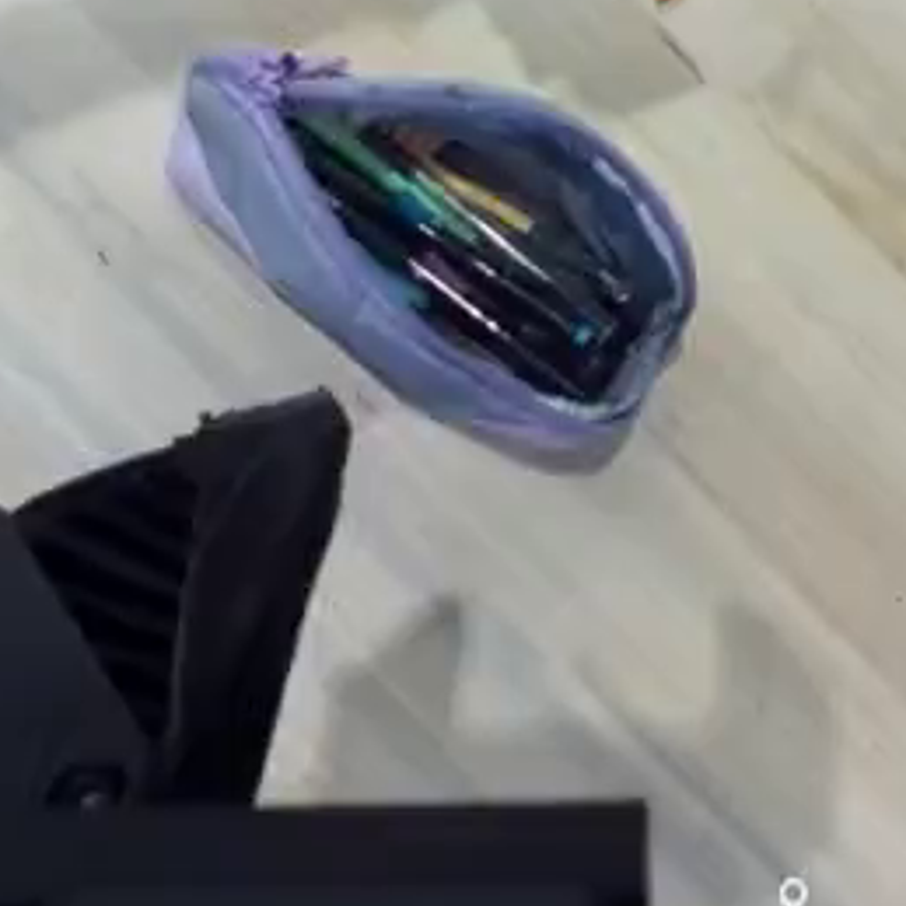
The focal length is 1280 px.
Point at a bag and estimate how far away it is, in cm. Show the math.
Pixel: (288, 127)
Edge pixels: (184, 107), (672, 351)
Size in the image = √((672 − 184)² + (351 − 107)²) = 546 px
Real size ≈ 20.8 cm
Depth = focal length × real size ÷ size in the image = 1280 × 20.8 ÷ 546 = 48.8 cm
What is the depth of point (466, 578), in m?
0.515
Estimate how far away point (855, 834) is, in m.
0.518
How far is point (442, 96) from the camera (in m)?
0.458
